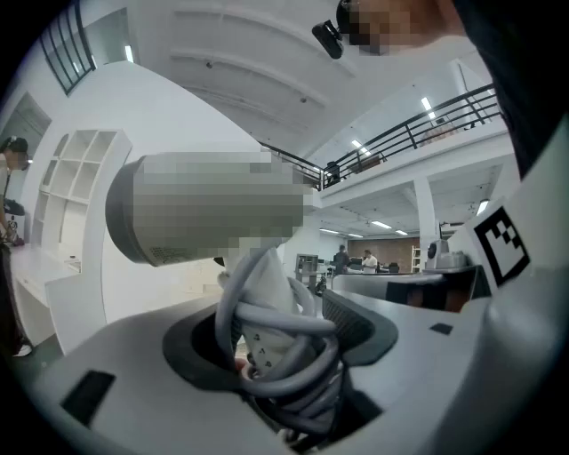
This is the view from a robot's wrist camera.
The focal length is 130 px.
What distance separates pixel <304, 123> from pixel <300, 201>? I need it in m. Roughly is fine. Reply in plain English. Straight-line distance, pixel <304, 123> to pixel <300, 201>: 5.4m.
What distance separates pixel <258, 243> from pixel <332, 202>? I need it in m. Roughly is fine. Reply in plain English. Straight-line distance, pixel <258, 243> to pixel <332, 202>: 3.5m.
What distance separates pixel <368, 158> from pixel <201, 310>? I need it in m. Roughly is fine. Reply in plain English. Straight-line distance, pixel <368, 158> to pixel <201, 310>: 3.6m.
